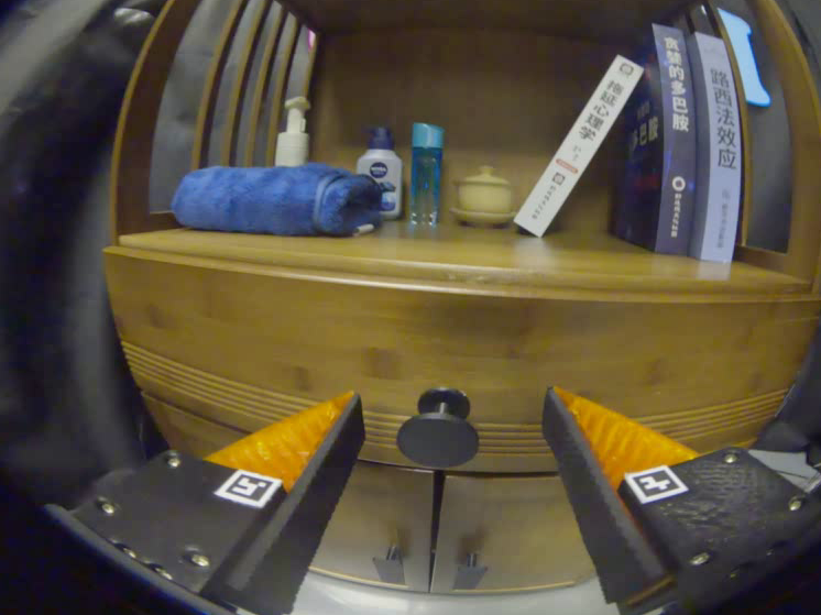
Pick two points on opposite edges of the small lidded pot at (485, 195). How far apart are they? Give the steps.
True size: about 6.7 cm
Edges: (456, 196), (513, 196)
Apparent size = 513 - 456 = 57 px
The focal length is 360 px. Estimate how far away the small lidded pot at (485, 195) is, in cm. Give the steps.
Depth = focal length * true size / apparent size = 360 * 6.7 / 57 = 42.3 cm
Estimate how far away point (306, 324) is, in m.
0.185
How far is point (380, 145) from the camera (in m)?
0.442
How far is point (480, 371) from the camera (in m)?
0.186
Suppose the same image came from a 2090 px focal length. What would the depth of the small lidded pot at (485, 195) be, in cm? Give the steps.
Depth = focal length * true size / apparent size = 2090 * 6.7 / 57 = 245.7 cm
